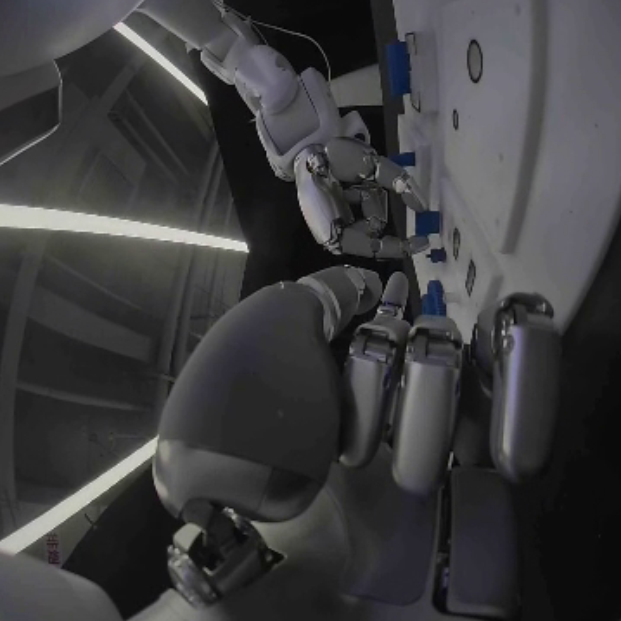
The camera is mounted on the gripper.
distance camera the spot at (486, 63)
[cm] I'd say 7.4cm.
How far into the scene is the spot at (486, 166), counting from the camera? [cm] Maybe 10.3cm.
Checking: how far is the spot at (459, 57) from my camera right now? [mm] That's 103mm.
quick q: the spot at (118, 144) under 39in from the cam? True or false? false
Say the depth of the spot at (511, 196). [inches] It's roughly 3.3in from the lens.
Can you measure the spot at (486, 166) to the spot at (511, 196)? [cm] That's roughly 3.0cm.
